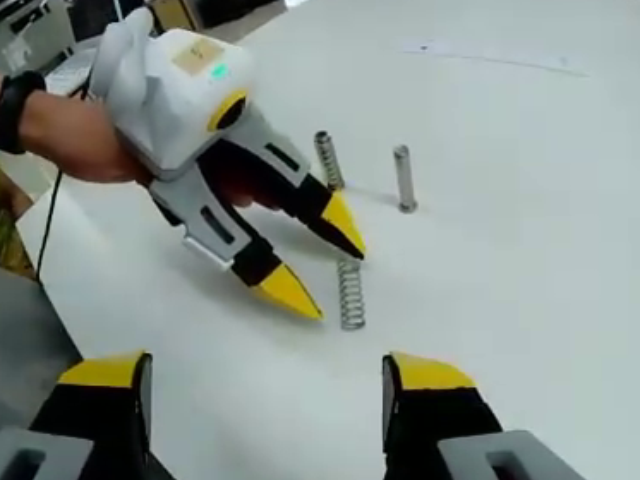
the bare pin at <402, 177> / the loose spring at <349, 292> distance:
9.4 centimetres
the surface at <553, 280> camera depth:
21.9 centimetres
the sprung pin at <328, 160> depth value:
30.6 centimetres
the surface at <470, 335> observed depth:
21.4 centimetres
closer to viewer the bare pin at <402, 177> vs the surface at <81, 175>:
the surface at <81, 175>
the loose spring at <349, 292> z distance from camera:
25.9 centimetres
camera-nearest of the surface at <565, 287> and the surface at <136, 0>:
the surface at <565, 287>
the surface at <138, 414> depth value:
7.6 centimetres
